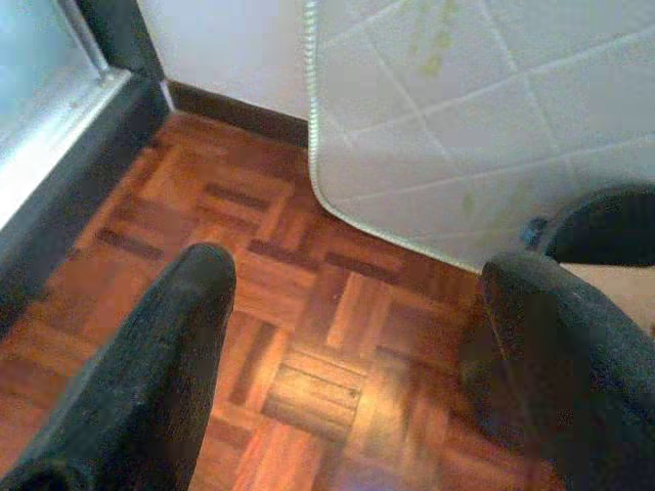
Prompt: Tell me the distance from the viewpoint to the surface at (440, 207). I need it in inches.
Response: About 20.9 inches.

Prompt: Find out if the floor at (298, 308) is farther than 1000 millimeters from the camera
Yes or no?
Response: No.

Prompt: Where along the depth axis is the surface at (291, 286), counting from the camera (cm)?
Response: About 63.7 centimeters.

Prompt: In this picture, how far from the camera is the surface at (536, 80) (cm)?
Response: About 33.8 centimeters.

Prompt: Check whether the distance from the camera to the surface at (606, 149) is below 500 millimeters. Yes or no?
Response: Yes.

